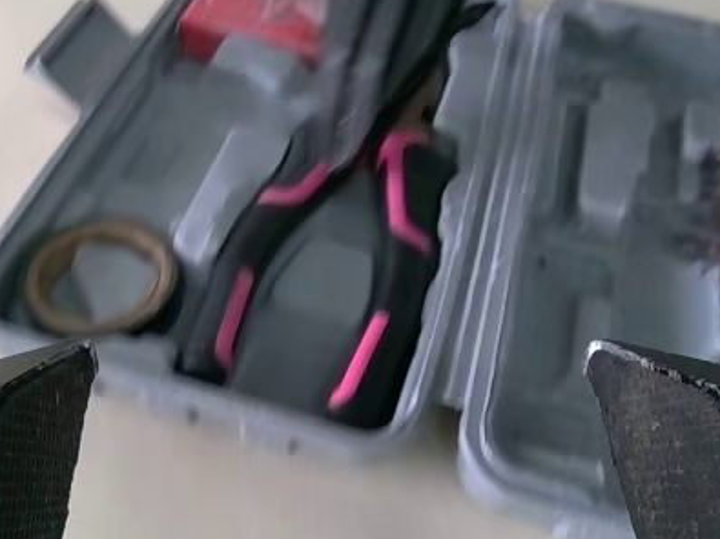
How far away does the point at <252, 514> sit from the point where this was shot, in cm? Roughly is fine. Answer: 16 cm
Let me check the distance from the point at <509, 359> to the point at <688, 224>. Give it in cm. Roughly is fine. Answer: 8 cm
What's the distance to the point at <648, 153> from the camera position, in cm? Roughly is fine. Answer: 24 cm
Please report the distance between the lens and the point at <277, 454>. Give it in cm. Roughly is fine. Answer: 17 cm
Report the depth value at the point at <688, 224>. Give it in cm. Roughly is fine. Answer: 23 cm
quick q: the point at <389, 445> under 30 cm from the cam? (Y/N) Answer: Y
